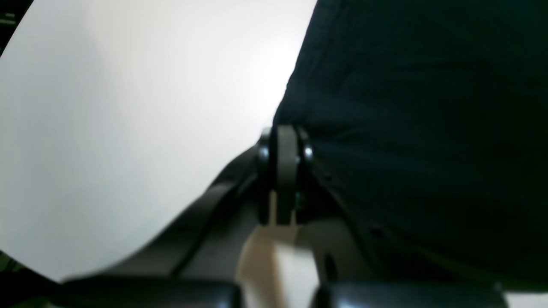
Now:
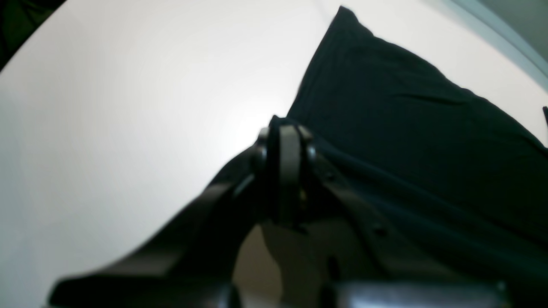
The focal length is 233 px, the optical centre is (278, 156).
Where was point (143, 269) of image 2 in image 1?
on the gripper
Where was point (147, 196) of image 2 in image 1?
[207, 26]
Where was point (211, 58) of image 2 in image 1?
out of view
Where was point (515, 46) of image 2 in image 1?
out of view
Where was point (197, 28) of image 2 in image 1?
out of view
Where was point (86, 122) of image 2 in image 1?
out of view
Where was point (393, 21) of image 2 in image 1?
out of view
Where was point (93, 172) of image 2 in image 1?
[153, 13]
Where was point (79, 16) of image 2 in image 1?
out of view
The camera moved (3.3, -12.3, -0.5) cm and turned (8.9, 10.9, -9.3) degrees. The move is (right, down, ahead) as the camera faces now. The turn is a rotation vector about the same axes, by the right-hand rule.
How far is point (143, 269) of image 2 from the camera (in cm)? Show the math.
Match in image 1: it moves with the camera, so can't triangulate
Estimated depth ≈ 4.7 cm
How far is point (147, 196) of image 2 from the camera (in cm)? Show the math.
Match in image 1: (207, 26)
Lens distortion: small
With the camera's turn undone = (207, 26) rotated by (-8.9, -10.9, 9.3) degrees = (183, 50)
Parallax in y = 50 - 196 = -146 px
Pixels from centre = 50 - 156 = -106 px
Depth = (focal length × move down - pixels from centre × move ahead) / parallax = (233 × (-12.3) - (-106) × (-0.5)) / (-146) = (-2865.9 - 53) / (-146) = -2918.9 / (-146) = 20.0 cm
